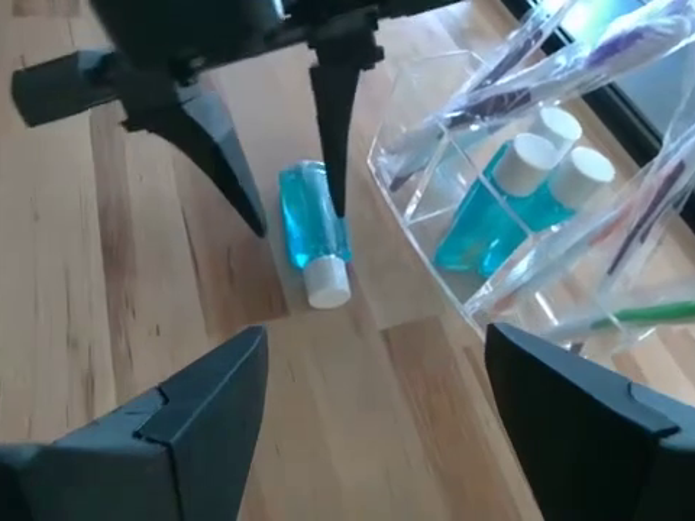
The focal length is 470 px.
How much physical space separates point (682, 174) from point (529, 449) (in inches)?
6.74

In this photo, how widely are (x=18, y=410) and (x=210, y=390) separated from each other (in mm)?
177

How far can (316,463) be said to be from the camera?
0.211 m

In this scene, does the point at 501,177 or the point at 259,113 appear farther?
the point at 259,113

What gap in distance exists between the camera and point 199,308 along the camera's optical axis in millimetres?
238

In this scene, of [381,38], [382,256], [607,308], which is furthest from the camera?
[381,38]

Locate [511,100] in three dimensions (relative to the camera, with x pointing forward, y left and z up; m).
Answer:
(0.214, -0.075, 0.073)

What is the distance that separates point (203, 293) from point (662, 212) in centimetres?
22.0

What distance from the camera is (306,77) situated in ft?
1.179

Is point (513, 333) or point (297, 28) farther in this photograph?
point (297, 28)

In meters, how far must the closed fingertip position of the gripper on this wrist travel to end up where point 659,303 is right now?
0.135

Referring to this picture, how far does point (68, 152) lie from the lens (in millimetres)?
272

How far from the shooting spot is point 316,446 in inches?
8.46

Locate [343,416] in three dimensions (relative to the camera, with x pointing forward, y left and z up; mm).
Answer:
(226, 2, -75)

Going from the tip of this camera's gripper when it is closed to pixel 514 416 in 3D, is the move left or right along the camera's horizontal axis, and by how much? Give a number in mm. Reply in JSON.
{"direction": "right", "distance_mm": 24}

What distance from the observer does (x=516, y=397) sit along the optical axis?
0.092 metres

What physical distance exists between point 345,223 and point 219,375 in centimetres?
19.8

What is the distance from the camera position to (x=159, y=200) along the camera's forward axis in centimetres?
26.9

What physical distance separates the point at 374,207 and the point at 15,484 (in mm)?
277

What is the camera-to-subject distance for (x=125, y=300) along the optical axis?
23.2 centimetres

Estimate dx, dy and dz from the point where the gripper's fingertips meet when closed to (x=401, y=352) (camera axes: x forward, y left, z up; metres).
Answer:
(0.142, -0.020, -0.031)

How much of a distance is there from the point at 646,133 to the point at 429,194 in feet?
0.782

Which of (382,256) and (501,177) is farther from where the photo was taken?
(382,256)

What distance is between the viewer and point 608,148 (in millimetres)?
399

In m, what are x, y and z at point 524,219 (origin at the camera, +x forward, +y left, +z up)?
(0.229, -0.086, 0.020)

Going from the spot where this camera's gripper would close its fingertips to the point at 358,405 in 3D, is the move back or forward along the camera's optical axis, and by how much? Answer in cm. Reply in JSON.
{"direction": "forward", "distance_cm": 12.1}

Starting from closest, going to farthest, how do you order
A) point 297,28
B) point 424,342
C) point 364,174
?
point 297,28 → point 424,342 → point 364,174
